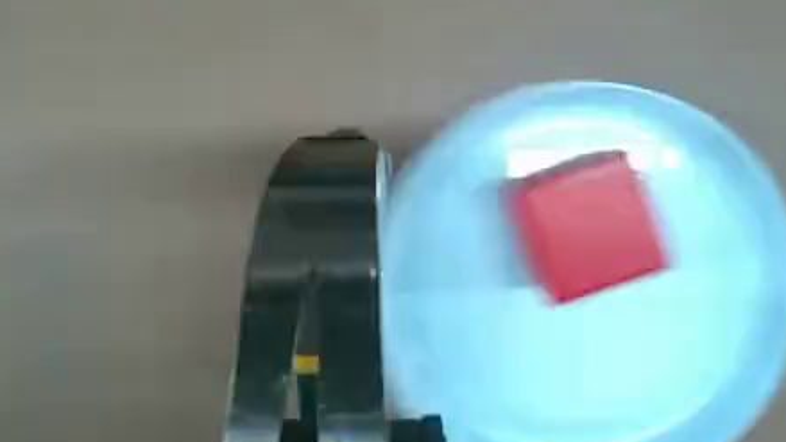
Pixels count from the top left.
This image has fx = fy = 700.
- How wide must the gripper open to fit around the cube (metres)? No need to be exact.
= 0.05
- From this vantage point, how far off is the cube (metres)? No need to be exact.
= 0.27
- Tell me how far into the scene the plate sits, measured from the camera. Answer in metres. No need to be exact.
= 0.31
